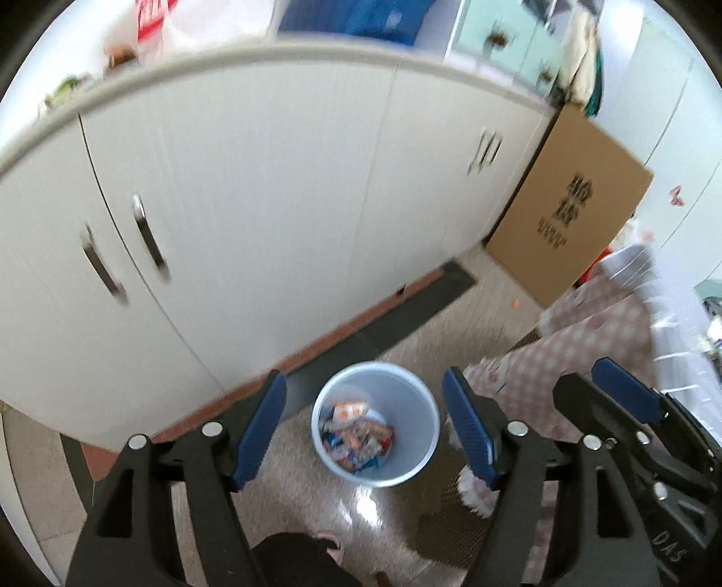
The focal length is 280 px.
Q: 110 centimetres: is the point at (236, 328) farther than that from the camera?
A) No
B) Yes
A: A
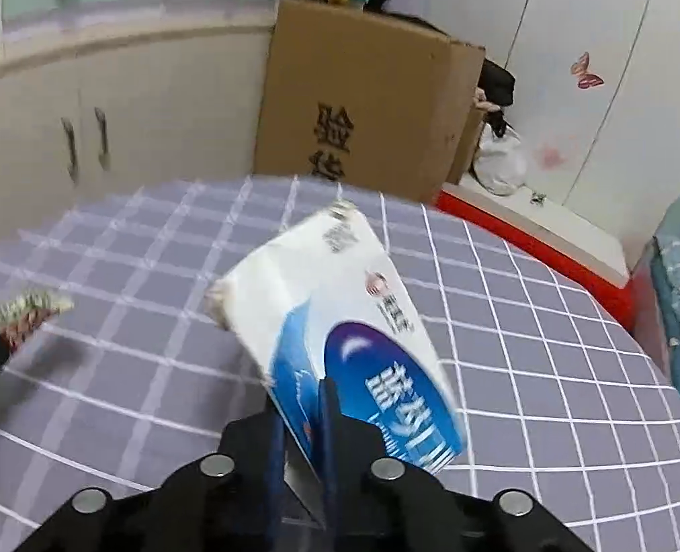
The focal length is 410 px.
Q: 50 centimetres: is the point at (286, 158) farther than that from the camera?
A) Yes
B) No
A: A
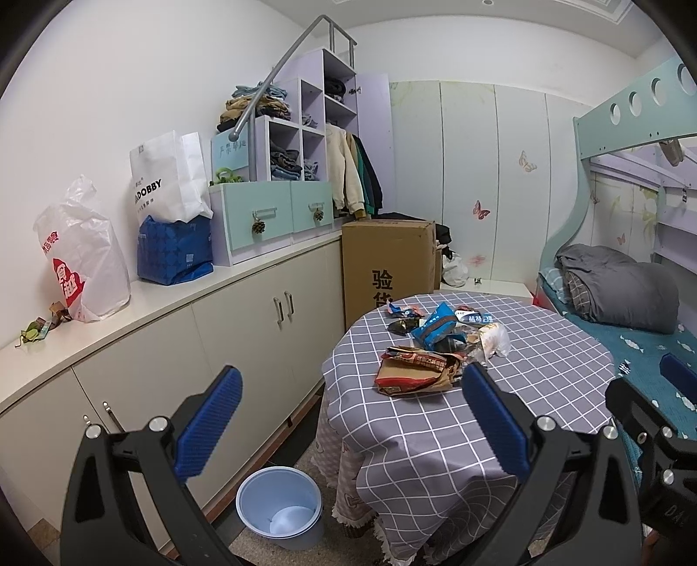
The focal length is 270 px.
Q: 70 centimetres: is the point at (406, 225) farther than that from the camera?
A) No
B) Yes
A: B
